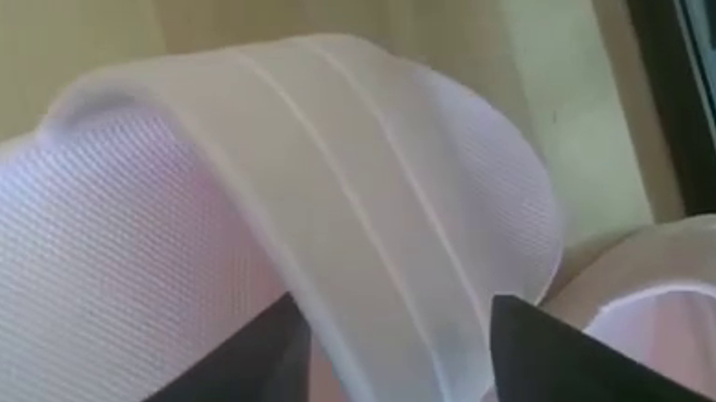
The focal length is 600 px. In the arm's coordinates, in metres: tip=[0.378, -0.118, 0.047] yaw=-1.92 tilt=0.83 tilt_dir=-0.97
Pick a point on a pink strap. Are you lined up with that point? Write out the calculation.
Pink strap: at (362, 332)
Going straight down, the gripper lands at: (384, 345)
Error right in the picture ≈ -0.005 m
Error up in the picture ≈ 0.002 m
Picture right, in the arm's axes = (cos(yaw), sin(yaw)) = (cos(-1.92), sin(-1.92)) = (-0.342, -0.940)
Picture up, in the arm's axes = (-sin(yaw), cos(yaw)) = (0.940, -0.342)
Move = error right × picture right + error up × picture up = -0.005 × (-0.342, -0.940) + 0.002 × (0.940, -0.342) = (0.004, 0.004) m
New position = tip + move = (0.378, -0.118) + (0.004, 0.004) = (0.382, -0.114) m
Distance to move = √(0.004² + 0.004²) = 0.006 m
Lined up (within 0.02 m)? 0.006 < 0.02, so yes
